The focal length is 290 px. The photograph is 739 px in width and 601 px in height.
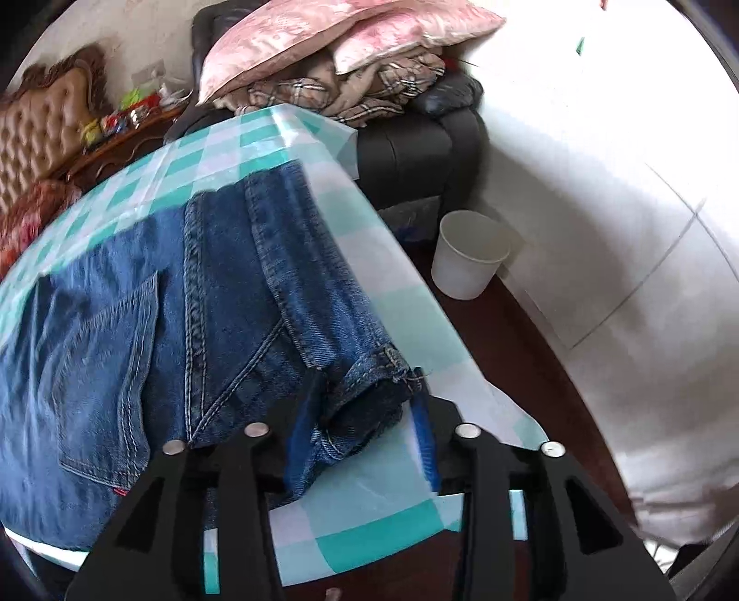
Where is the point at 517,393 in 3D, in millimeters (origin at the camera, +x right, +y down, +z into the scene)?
(450, 264, 764)

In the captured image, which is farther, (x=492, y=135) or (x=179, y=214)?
(x=492, y=135)

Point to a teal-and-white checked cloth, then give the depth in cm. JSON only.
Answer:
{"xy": [396, 306], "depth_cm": 16.4}

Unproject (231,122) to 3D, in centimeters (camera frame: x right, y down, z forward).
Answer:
(-23.5, -31.0, 36.3)

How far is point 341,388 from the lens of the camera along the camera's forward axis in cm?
11.3

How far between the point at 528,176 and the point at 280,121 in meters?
0.674

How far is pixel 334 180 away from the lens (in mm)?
234

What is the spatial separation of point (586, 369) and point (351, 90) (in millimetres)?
1020

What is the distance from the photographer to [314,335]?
126mm

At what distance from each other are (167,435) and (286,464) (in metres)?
0.081

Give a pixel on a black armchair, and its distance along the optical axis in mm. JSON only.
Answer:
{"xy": [415, 143], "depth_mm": 641}

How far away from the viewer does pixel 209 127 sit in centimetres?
36.5

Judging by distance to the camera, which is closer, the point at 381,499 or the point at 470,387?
the point at 381,499

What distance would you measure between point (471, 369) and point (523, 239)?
31.50 inches

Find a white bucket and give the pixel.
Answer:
[470,258]

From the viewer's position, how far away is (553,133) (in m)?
0.514

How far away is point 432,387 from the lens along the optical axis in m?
0.138

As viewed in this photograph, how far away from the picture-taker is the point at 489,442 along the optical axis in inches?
2.69

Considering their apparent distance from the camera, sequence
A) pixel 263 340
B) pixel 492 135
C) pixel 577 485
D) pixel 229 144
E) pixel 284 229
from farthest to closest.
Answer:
pixel 492 135
pixel 229 144
pixel 284 229
pixel 263 340
pixel 577 485

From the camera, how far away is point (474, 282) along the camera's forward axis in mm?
848
